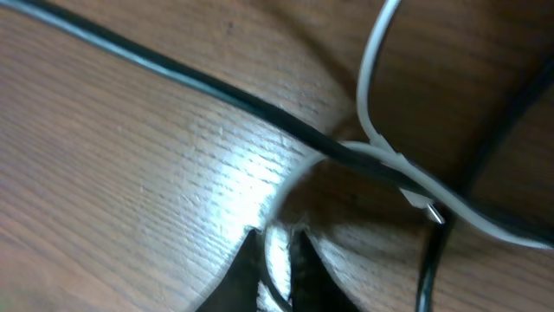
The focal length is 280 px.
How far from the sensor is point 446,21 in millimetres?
79

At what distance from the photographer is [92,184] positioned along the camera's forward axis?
13.0cm

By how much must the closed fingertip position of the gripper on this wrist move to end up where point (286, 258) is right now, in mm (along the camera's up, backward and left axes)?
(-6, -15, -5)

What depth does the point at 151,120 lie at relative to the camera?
11.3 centimetres

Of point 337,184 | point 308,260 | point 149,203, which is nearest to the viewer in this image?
point 308,260

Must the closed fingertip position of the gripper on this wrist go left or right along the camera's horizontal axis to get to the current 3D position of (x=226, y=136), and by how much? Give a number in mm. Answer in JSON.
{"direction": "left", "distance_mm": 18}

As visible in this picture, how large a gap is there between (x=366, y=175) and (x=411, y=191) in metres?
0.015

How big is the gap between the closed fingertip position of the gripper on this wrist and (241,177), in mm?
32

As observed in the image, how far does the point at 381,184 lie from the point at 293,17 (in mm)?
61

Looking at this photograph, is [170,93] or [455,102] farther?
[170,93]

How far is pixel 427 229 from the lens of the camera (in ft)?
0.307

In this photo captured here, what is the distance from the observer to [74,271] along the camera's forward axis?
0.149 meters

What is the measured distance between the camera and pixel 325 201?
10.1 centimetres

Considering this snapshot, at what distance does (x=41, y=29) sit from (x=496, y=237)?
0.188m

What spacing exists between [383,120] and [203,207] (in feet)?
0.251

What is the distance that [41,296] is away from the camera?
16.2 cm

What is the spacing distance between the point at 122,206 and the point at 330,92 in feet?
0.345

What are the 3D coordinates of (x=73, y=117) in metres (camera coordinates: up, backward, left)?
(0.017, -0.124, 0.090)

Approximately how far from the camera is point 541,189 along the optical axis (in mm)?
82

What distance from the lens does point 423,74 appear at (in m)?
0.083

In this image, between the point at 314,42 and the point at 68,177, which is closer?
the point at 314,42

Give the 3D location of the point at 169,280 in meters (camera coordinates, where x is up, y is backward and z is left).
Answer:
(-0.059, -0.131, 0.049)

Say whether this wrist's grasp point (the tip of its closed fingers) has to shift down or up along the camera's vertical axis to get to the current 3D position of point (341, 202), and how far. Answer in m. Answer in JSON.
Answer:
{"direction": "up", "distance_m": 0.018}

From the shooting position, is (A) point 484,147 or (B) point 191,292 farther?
(B) point 191,292

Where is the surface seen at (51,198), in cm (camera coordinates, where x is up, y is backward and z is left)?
(-2.2, -14.0, 11.2)

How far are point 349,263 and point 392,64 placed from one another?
0.232ft

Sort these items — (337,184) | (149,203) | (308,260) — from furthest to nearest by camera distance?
(149,203)
(337,184)
(308,260)
